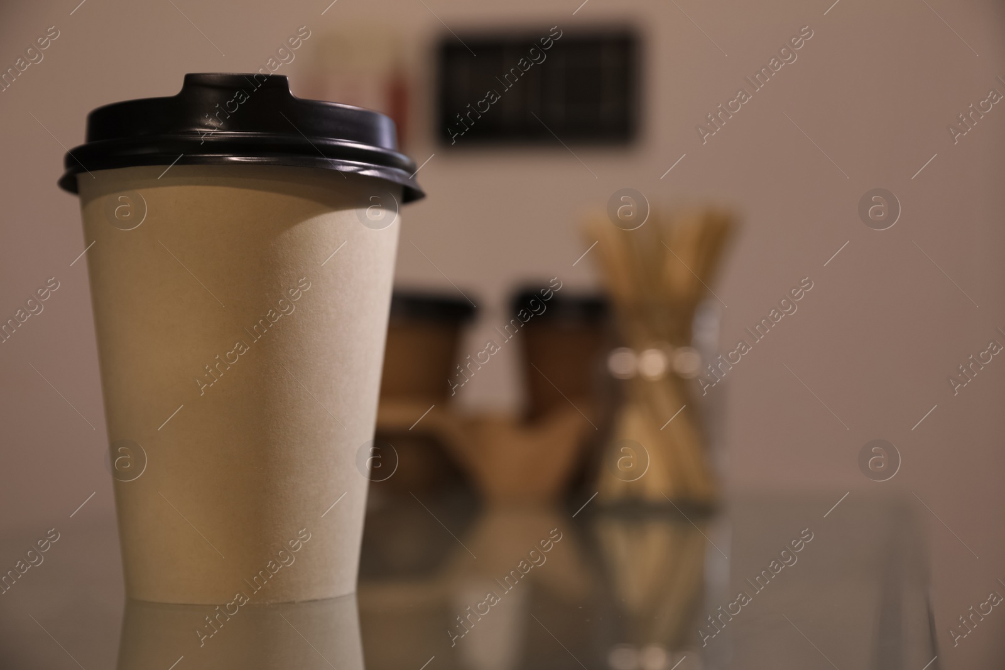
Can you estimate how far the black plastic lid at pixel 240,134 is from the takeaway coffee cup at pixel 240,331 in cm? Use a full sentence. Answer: Taking depth into account, the takeaway coffee cup at pixel 240,331 and the black plastic lid at pixel 240,134 are 4.5 cm apart.
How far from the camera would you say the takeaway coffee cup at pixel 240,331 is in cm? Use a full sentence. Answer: The depth at the takeaway coffee cup at pixel 240,331 is 31.5 cm.
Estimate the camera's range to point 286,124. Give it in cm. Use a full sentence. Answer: Relative to the camera, point 286,124 sits at a depth of 31.4 cm.
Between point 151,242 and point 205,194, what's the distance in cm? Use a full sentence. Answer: The distance separating point 151,242 and point 205,194 is roughly 1.7 cm.
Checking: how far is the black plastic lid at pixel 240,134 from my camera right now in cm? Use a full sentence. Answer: The black plastic lid at pixel 240,134 appears at a camera distance of 31.0 cm.
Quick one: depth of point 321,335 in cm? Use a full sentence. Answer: Relative to the camera, point 321,335 sits at a depth of 32.4 cm.
